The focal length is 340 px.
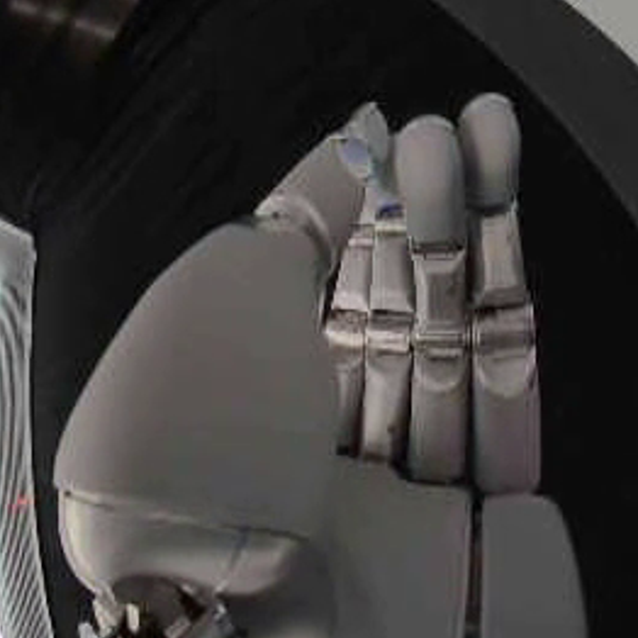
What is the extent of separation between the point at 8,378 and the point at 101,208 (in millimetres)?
672

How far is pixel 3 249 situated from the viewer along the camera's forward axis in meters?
1.01

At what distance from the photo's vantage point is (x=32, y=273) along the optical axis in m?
1.11

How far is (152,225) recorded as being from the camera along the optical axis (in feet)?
2.62

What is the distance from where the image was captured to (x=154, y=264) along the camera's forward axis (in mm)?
776

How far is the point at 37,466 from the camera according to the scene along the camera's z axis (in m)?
0.89

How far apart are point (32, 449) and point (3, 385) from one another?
22.6 cm

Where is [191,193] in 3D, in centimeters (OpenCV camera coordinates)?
(-31.2, -24.0, 74.6)

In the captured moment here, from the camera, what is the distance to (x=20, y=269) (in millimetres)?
1072

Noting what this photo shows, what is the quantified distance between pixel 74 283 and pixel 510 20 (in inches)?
48.90

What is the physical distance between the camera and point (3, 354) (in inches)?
36.85

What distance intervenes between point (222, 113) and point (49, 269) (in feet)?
3.00

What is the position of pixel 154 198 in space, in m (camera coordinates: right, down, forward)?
(-0.449, -0.256, 0.812)

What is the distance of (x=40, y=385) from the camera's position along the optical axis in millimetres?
955

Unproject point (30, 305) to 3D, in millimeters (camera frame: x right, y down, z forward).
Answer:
(-1190, -4, 1063)

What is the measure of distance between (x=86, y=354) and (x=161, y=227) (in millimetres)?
413

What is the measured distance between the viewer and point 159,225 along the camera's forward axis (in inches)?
30.94

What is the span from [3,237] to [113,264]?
2.576ft
